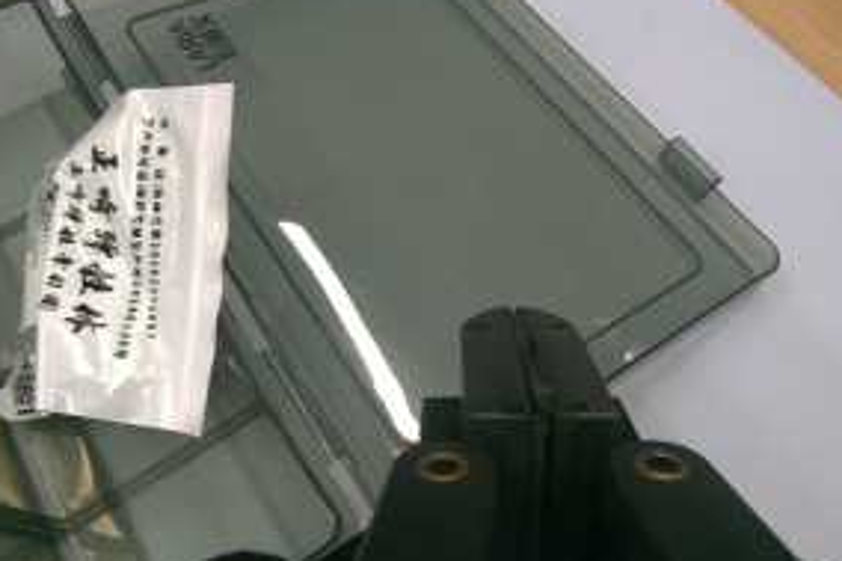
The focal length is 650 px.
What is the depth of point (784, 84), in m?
0.226
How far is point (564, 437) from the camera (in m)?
0.076
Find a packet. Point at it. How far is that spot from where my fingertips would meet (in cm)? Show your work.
Where the fingertips would meet: pixel (506, 355), depth ≈ 11.2 cm
Packet: pixel (117, 253), depth ≈ 14.8 cm
Ahead = object depth − fingertip depth = 14.8 − 11.2 = 3.6 cm
Right of the fingertips ≈ -8.7 cm
Down from the fingertips ≈ -2.1 cm
Distance = √(ahead² + right² + down²) = √(3.6² + (-8.7)² + (-2.1)²) = 9.6 cm
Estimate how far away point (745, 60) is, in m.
0.230
